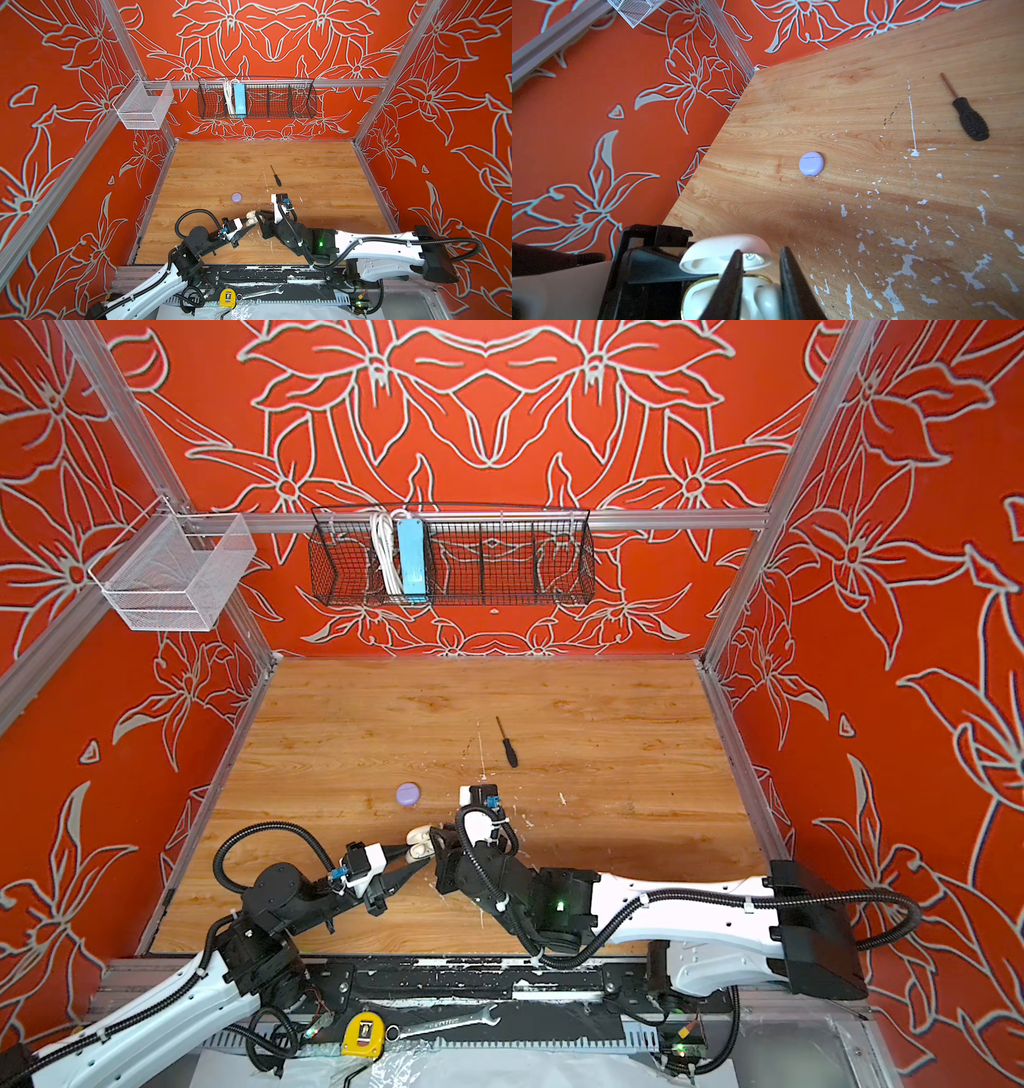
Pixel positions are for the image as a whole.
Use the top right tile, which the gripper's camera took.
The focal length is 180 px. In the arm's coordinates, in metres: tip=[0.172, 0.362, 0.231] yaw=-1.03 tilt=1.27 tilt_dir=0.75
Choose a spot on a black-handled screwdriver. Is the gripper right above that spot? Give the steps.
Black-handled screwdriver: at (968, 119)
Where the gripper would land: (765, 259)
Offset right in the image ≈ 0.221 m
Offset up in the image ≈ 0.181 m
Image right, in the arm's axes = (cos(yaw), sin(yaw)) = (cos(-1.03), sin(-1.03)) = (0.515, -0.857)
Image up, in the arm's axes = (-sin(yaw), cos(yaw)) = (0.857, 0.515)
Move = offset right * image right + offset up * image up = 0.221 * (0.515, -0.857) + 0.181 * (0.857, 0.515) = (0.269, -0.096) m
New position = tip + move = (0.172, 0.362) + (0.269, -0.096) = (0.441, 0.266) m
Distance to move = sqrt(0.269^2 + (-0.096)^2) = 0.286 m
Lined up (within 0.02 m)? 0.286 >= 0.02, so no
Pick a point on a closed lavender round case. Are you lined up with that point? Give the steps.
Closed lavender round case: at (811, 163)
Where the gripper would land: (765, 259)
Offset right in the image ≈ -0.010 m (measured parallel to the ground, though from here the point appears right of the landing spot)
Offset up in the image ≈ 0.199 m
Image right, in the arm's axes = (cos(yaw), sin(yaw)) = (cos(-1.03), sin(-1.03)) = (0.515, -0.857)
Image up, in the arm's axes = (-sin(yaw), cos(yaw)) = (0.857, 0.515)
Move = offset right * image right + offset up * image up = -0.010 * (0.515, -0.857) + 0.199 * (0.857, 0.515) = (0.165, 0.111) m
New position = tip + move = (0.172, 0.362) + (0.165, 0.111) = (0.337, 0.473) m
Distance to move = sqrt(0.165^2 + 0.111^2) = 0.199 m
Lined up (within 0.02 m)? 0.199 >= 0.02, so no
